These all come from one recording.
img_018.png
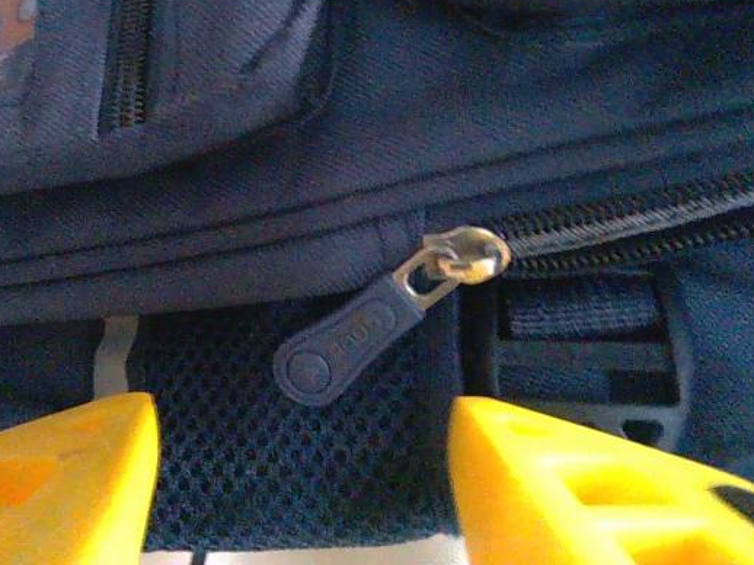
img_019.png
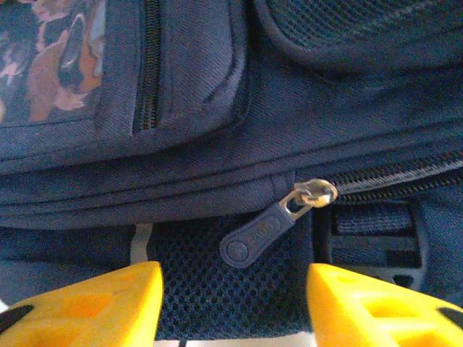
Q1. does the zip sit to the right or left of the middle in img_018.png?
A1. Right

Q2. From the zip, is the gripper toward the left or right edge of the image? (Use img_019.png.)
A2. Left

